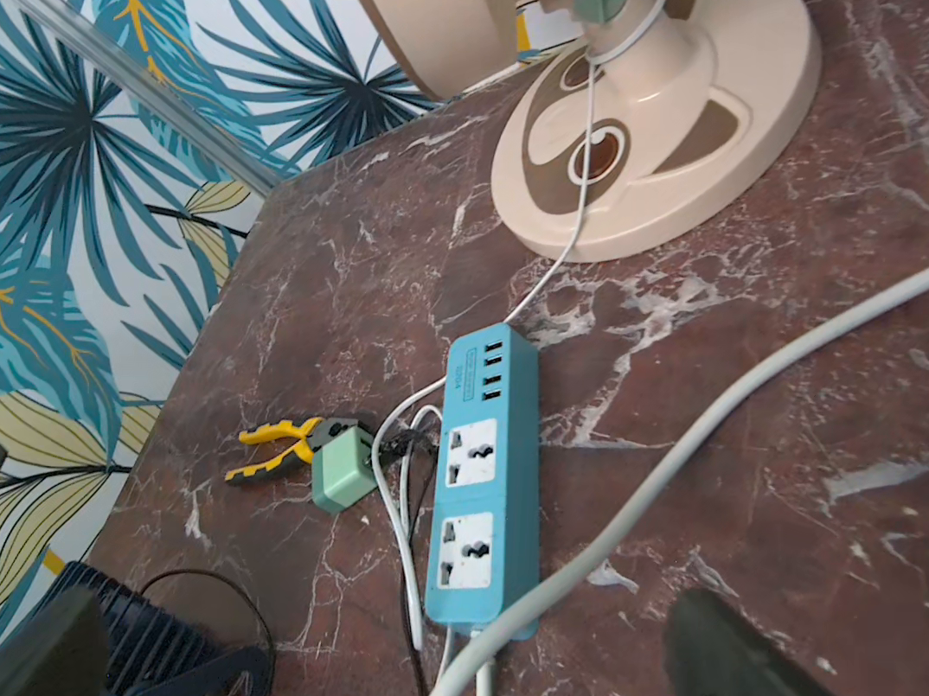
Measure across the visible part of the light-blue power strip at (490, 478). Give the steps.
True span ≈ 5.7 cm
Edge pixels: (437, 474), (539, 483)
Span in the image = √((539 − 437)² + (483 − 474)²) = 102 px
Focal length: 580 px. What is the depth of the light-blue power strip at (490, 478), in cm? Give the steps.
Distance = focal length × true span ÷ span in the image = 580 × 5.7 ÷ 102 = 32.4 cm
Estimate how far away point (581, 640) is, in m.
0.270
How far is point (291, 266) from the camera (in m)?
0.719
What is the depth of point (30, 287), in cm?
75.5
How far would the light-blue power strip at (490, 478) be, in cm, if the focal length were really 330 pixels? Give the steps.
Distance = focal length × true span ÷ span in the image = 330 × 5.7 ÷ 102 = 18.4 cm
